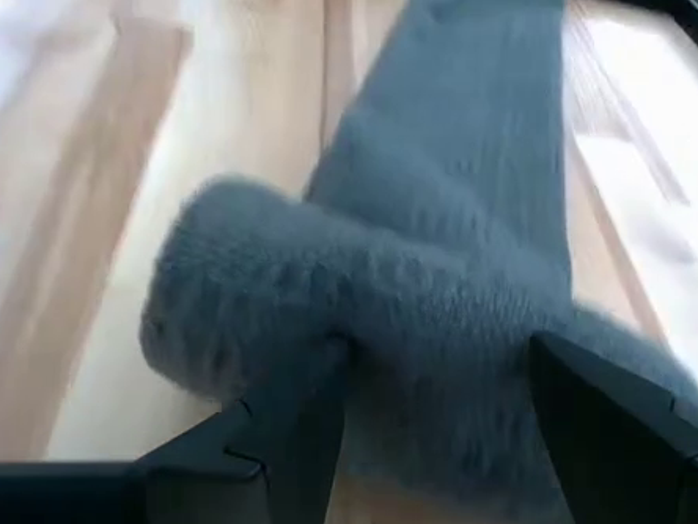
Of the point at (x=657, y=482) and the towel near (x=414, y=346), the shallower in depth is the point at (x=657, y=482).
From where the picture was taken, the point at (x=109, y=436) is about 145 mm away.
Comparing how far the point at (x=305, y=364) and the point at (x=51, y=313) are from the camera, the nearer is the point at (x=305, y=364).
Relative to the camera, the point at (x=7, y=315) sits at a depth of 163 mm.
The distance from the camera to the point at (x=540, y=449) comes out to 105 mm.
